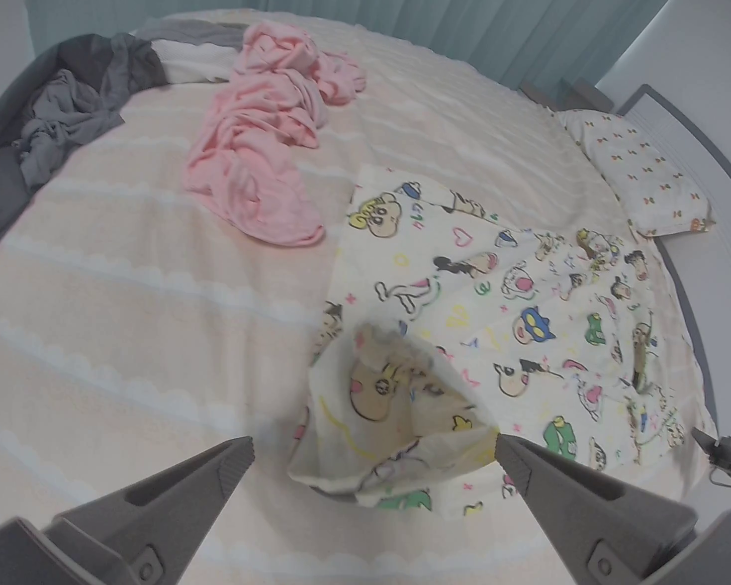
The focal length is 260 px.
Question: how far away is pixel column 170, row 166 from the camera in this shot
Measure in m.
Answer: Looks like 0.206 m.

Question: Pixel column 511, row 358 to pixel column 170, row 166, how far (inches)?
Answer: Roughly 14.2 in.

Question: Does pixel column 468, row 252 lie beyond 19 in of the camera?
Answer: No.

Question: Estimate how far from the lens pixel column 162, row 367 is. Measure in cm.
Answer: 13.3 cm, roughly.

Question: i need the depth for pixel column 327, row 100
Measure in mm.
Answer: Around 311 mm.

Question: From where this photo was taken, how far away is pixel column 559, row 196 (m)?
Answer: The camera is 0.401 m from pixel column 559, row 196.

